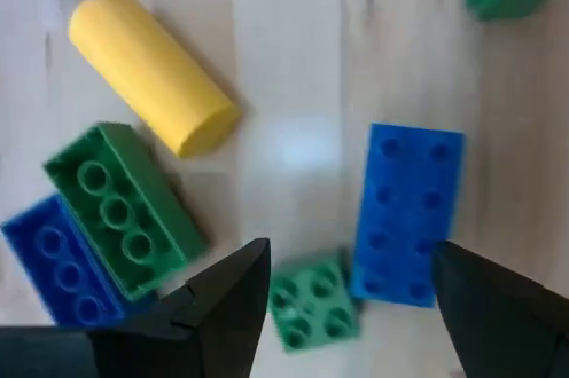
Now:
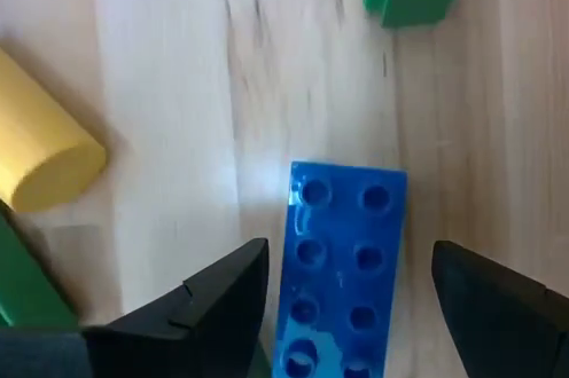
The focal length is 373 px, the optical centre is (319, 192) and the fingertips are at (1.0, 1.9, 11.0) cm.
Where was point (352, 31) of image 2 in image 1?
[451, 22]
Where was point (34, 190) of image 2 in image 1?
[191, 145]
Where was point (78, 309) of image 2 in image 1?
[208, 240]
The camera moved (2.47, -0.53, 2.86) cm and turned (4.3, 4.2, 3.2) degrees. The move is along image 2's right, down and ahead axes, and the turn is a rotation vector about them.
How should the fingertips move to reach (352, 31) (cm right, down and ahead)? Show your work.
Same point in image 1: (451, 22)
Lens distortion: small
With the camera's turn undone = (451, 22) rotated by (-4.3, -4.2, -3.2) degrees = (409, 52)
Shift in x = 409 - 352 = 57 px
Pixels from centre = 409 - 319 = 90 px
Depth = (focal length · move right - pixels from centre · move ahead) / shift = (373 · 2.47 - 90 · 2.86) / 57 = (921.31 - 257.4) / 57 = 663.91 / 57 = 11.6 cm
Right of the camera = (x - centre x) · depth / focal length = (352 - 319) · 11.6 / 373 = 1.0 cm
Down from the camera = (y - centre y) · depth / focal length = (31 - 192) · 11.6 / 373 = -5.0 cm
Offset = (right, down, depth) - fingertips = (1.0, -5.0, 11.6) - (1.0, 1.9, 11.0) = (0.0, -6.9, 0.6) cm
Would the fingertips close on that exact spot? no
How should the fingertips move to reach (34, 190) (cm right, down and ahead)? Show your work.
Same point in image 1: (191, 145)
Lens distortion: small
With the camera's turn undone = (191, 145) rotated by (-4.3, -4.2, -3.2) degrees = (159, 180)
Shift in x = 159 - 34 = 125 px
Pixels from centre = 159 - 319 = -160 px
Depth = (focal length · move right - pixels from centre · move ahead) / shift = (373 · 2.47 - (-160) · 2.86) / 125 = (921.31 - (-457.6)) / 125 = 1378.91 / 125 = 11.0 cm
Right of the camera = (x - centre x) · depth / focal length = (34 - 319) · 11.0 / 373 = -8.4 cm
Down from the camera = (y - centre y) · depth / focal length = (190 - 192) · 11.0 / 373 = -0.1 cm
Offset = (right, down, depth) - fingertips = (-8.4, -0.1, 11.0) - (1.0, 1.9, 11.0) = (-9.4, -2.0, 0.0) cm
Would the fingertips close on that exact spot? no
